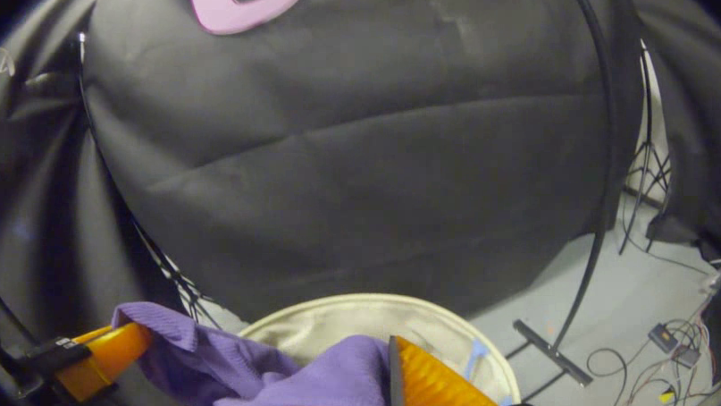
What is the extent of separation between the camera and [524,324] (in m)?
0.94

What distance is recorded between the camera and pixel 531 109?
518mm

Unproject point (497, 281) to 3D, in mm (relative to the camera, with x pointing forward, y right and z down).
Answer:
(833, 451, 287)

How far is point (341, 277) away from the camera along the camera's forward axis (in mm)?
736

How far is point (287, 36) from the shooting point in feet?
1.52

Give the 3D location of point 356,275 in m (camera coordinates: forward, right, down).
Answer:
(0.735, -0.010, 0.219)

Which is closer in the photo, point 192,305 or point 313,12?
point 313,12

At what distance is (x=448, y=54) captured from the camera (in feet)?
1.56

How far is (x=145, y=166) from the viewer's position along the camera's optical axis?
494mm

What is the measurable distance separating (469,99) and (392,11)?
0.848 feet

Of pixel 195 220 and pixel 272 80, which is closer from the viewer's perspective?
pixel 272 80

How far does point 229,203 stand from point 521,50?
749 mm

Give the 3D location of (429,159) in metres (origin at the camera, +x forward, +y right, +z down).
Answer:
(0.576, 0.142, -0.104)

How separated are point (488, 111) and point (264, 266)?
68.1 cm

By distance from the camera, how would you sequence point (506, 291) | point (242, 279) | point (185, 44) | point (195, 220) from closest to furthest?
point (185, 44)
point (195, 220)
point (242, 279)
point (506, 291)

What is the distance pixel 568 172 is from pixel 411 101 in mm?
461

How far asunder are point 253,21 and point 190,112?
0.25 meters

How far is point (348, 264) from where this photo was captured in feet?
2.32

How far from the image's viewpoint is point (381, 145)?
22.18 inches

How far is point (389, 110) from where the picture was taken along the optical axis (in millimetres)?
532

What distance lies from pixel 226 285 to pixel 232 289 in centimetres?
2.3

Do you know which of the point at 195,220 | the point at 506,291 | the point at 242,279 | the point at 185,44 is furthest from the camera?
the point at 506,291
